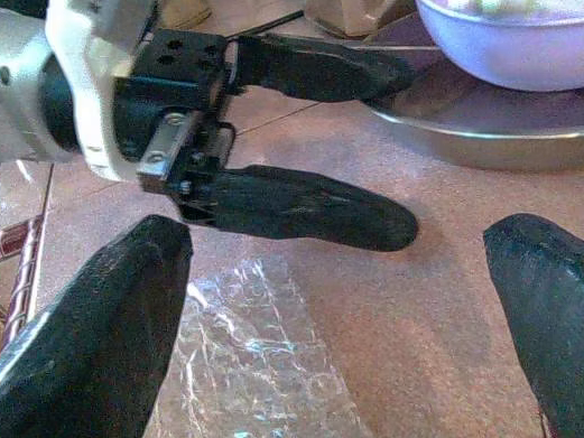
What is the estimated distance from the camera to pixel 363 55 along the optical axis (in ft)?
0.69

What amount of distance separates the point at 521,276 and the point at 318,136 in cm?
18.7

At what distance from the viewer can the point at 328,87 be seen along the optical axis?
215mm

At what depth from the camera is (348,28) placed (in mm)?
329

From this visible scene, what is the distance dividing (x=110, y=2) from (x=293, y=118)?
16.2 centimetres

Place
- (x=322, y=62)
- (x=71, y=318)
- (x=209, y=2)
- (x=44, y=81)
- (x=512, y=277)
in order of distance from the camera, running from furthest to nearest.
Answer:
(x=209, y=2) > (x=322, y=62) > (x=44, y=81) > (x=512, y=277) > (x=71, y=318)

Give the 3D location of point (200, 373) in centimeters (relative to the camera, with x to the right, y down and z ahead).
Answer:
(-3.2, 5.4, 15.9)

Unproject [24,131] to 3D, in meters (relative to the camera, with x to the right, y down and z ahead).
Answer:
(-0.099, -0.032, 0.166)

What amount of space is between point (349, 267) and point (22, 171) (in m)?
0.28

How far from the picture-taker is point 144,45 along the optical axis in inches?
6.71

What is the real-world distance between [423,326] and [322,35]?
0.30 m

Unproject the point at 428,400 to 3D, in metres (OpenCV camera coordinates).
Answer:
(0.040, 0.053, 0.132)

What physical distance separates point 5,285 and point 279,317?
194mm

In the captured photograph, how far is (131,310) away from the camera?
7.0 centimetres

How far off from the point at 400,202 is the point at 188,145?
9.7cm

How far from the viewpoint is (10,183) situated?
0.32 metres

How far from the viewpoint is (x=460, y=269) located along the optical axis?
0.535 feet

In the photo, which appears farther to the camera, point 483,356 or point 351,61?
point 351,61

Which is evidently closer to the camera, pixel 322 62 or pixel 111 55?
pixel 111 55

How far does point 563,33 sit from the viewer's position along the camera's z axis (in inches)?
6.13

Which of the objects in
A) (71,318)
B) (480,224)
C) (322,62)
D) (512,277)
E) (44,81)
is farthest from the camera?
(322,62)

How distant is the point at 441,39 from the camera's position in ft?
0.66

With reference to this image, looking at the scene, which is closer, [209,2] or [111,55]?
[111,55]
